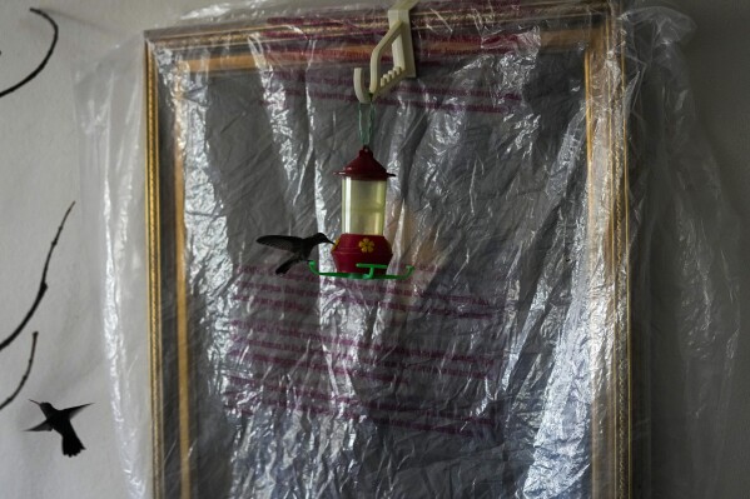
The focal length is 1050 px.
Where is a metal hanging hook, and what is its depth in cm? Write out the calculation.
Location: (367, 124)
Endpoints: (364, 145), (368, 103)
Span in pixels = sqrt((368 - 364)^2 + (145 - 103)^2) = 42 px
Actual span ≈ 5.9 cm
Distance = focal length * actual span / span in pixels = 1050 * 5.9 / 42 = 147.5 cm
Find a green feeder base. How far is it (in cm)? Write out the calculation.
Location: (366, 274)
Endpoints: (311, 269), (411, 274)
Span in pixels = sqrt((411 - 311)^2 + (274 - 269)^2) = 100 px
Actual span ≈ 12.7 cm
Distance = focal length * actual span / span in pixels = 1050 * 12.7 / 100 = 133.3 cm
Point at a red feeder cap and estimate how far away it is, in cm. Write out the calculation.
Location: (364, 168)
Endpoints: (337, 171), (395, 175)
Span in pixels = sqrt((395 - 337)^2 + (175 - 171)^2) = 58 px
Actual span ≈ 7.4 cm
Distance = focal length * actual span / span in pixels = 1050 * 7.4 / 58 = 134.0 cm
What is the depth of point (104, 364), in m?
1.592
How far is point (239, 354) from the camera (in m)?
1.516
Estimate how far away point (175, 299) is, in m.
1.534
